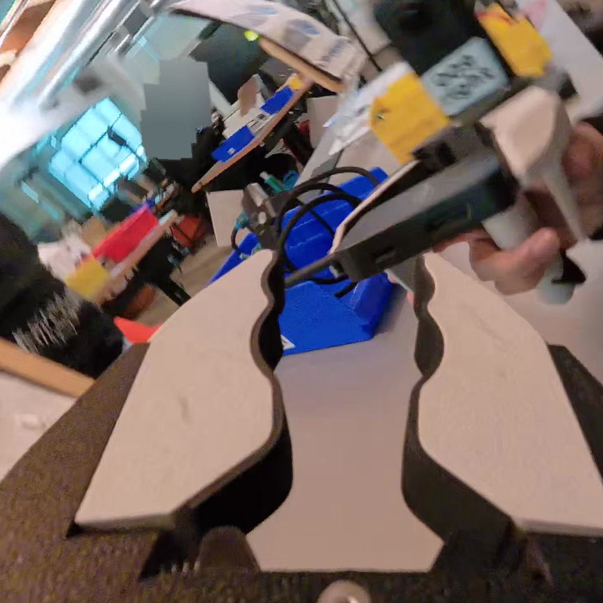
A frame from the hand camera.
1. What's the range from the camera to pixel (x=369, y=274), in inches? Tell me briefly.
Looking through the camera, pixel (x=369, y=274) is about 6.5 inches away.
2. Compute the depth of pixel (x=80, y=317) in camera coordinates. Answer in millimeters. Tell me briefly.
Measured from the camera, pixel (x=80, y=317) is 1558 millimeters away.
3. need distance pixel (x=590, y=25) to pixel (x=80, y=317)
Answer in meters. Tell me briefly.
The 3D distance between pixel (x=590, y=25) and pixel (x=80, y=317) comes to 1.712 meters.
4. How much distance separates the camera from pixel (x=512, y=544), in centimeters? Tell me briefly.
From the lens, pixel (x=512, y=544) is about 6.0 centimeters away.
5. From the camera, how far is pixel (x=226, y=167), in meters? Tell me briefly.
Measured from the camera, pixel (x=226, y=167) is 3.417 meters away.
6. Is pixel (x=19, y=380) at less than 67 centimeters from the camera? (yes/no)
yes
